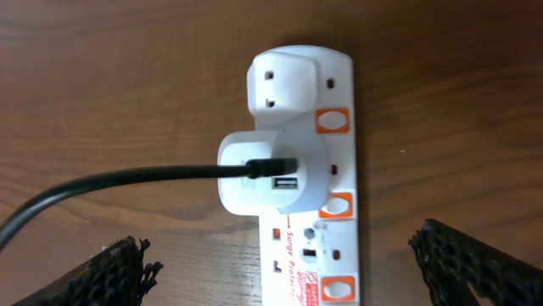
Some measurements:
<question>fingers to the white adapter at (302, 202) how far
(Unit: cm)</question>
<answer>5.9</answer>
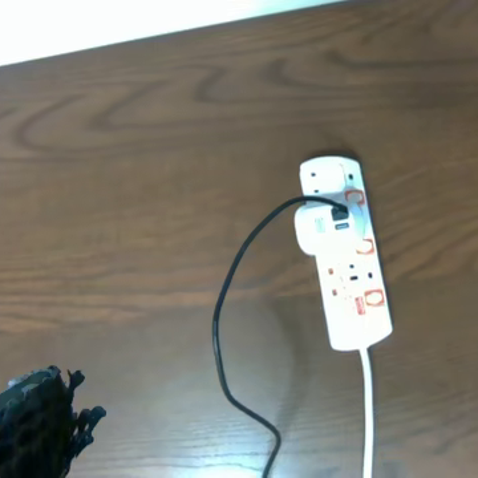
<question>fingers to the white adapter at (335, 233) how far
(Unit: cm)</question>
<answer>34.1</answer>
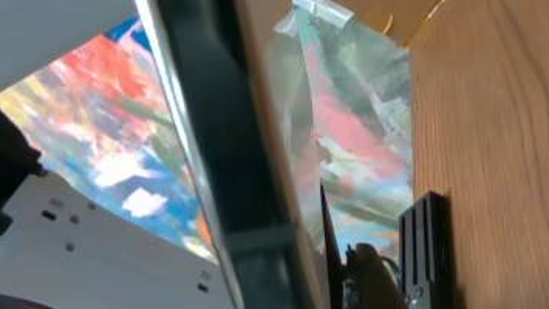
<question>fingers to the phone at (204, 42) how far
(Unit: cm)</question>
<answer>6.0</answer>
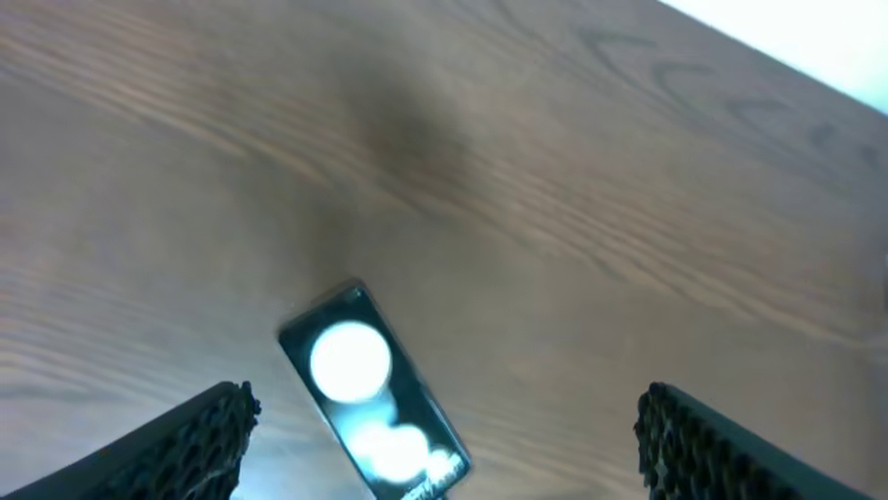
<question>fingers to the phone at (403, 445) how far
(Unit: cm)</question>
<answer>25.5</answer>
